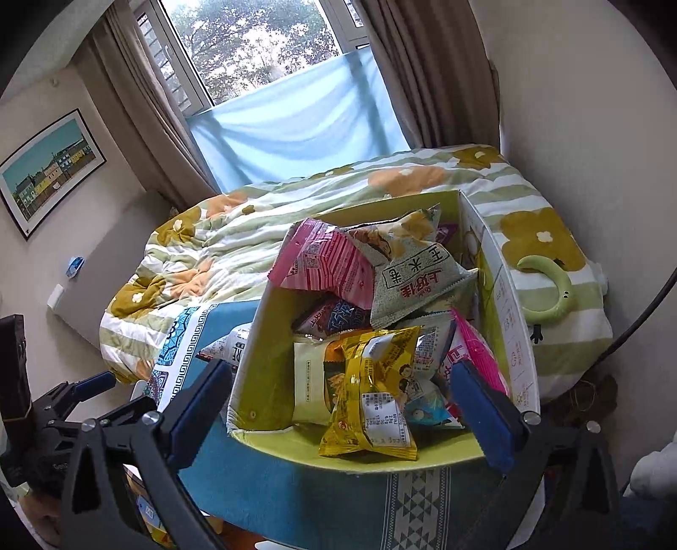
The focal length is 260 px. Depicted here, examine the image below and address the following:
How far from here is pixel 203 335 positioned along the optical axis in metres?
0.487

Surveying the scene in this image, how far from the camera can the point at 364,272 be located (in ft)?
0.934

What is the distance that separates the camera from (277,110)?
122.2cm

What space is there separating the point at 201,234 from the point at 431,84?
4.594 ft

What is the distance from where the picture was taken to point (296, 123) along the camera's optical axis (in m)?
1.282

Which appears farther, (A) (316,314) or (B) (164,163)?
(B) (164,163)

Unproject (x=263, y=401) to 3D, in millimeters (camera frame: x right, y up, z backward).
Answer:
(-80, -120, -249)

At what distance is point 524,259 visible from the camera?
0.515 m

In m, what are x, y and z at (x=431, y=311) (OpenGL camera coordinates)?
(0.092, -0.023, -0.245)

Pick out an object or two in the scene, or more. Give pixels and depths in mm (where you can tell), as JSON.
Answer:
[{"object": "green ring toy", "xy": [554, 291]}, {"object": "yellow packet", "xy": [372, 398], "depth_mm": 169}]

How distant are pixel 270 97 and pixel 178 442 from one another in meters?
1.624

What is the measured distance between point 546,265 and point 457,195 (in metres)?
0.385

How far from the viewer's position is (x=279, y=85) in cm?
110.6

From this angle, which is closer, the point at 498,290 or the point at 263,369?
the point at 498,290

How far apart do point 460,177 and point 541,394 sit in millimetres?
767

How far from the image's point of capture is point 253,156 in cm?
143.6

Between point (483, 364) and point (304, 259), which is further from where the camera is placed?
point (304, 259)

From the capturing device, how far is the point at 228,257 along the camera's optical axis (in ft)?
3.452
